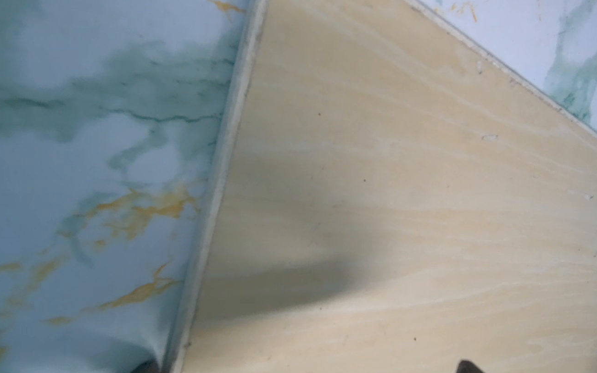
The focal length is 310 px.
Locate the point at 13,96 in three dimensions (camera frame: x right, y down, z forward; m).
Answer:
(-0.063, -0.018, 0.069)

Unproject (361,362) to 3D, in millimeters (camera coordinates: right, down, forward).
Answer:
(27, 70, 127)

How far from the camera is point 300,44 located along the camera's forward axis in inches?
3.65

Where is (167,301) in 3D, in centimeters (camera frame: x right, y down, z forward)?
(-3.9, 3.2, 9.1)

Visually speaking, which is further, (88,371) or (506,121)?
(506,121)

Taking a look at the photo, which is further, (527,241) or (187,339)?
(527,241)

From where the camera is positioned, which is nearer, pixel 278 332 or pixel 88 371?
pixel 88 371

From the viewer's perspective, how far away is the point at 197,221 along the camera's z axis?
0.296 ft

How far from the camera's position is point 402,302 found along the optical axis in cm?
13.0

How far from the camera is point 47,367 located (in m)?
0.080

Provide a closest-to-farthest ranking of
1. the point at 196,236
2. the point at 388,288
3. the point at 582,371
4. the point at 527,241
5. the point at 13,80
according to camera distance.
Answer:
the point at 13,80 < the point at 196,236 < the point at 388,288 < the point at 527,241 < the point at 582,371

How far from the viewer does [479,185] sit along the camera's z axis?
13.8 cm

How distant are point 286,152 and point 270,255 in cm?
3.2

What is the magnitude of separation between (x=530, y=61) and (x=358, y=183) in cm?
10.4

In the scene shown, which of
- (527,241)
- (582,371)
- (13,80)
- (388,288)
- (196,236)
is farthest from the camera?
(582,371)

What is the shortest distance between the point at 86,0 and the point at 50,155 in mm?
34

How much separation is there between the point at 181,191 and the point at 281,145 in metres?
0.032

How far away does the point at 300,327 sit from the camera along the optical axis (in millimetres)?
110

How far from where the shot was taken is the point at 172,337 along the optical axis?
0.093 metres

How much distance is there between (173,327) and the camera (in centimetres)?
9.3

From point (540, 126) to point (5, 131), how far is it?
7.91 inches

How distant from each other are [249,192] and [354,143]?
3.9 centimetres

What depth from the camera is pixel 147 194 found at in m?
0.084
